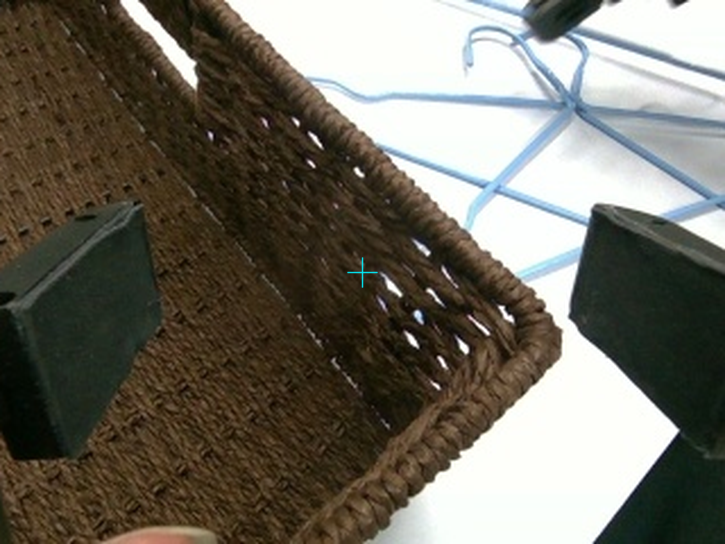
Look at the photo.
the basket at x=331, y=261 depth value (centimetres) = 16
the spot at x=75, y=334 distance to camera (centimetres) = 7
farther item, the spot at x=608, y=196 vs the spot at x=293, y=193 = spot at x=608, y=196
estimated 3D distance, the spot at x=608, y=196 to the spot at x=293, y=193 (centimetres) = 23
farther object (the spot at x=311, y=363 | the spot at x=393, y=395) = spot at x=311, y=363
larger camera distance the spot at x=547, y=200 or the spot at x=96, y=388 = spot at x=547, y=200
